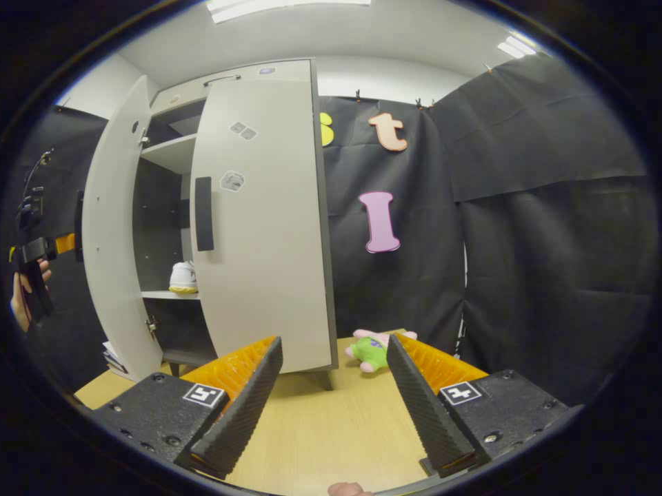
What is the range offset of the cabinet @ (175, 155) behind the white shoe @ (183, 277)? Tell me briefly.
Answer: 0.077 m, approximately.
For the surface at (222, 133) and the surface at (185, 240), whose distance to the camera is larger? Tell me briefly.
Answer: The surface at (185, 240) lies farther out.
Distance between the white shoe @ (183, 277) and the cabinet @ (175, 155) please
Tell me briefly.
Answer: Roughly 0.420 m.
